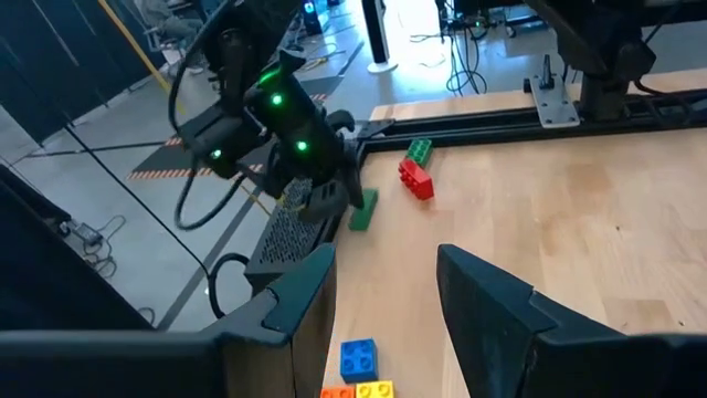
Could you check which is nearer to the camera, the spot at column 55, row 325 or the spot at column 74, row 94? Use a full sentence.
Between the spot at column 55, row 325 and the spot at column 74, row 94, the lens is nearest to the spot at column 55, row 325.

The spot at column 421, row 20 vs the spot at column 547, row 118: is the first one farther from the camera? Reply YES or NO.
YES

closest to cam between the spot at column 622, row 327 and the spot at column 86, row 58? Use a full sentence.
When the spot at column 622, row 327 and the spot at column 86, row 58 are compared by distance to the camera, the closer is the spot at column 622, row 327.

